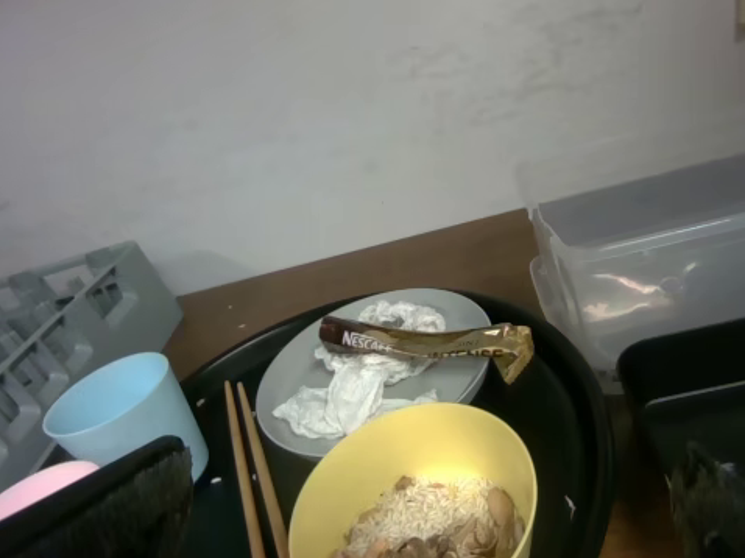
<question>Which way, left or right, should you tell someone standing in front of the camera and facing it to turn so the round tray seen at 552,407 is straight ahead?</question>
<answer>left</answer>
<question>Moving sideways at a steady speed, the round tray seen at 552,407 would exit the picture slowest by heading which way, right or left?</question>
<answer>left</answer>
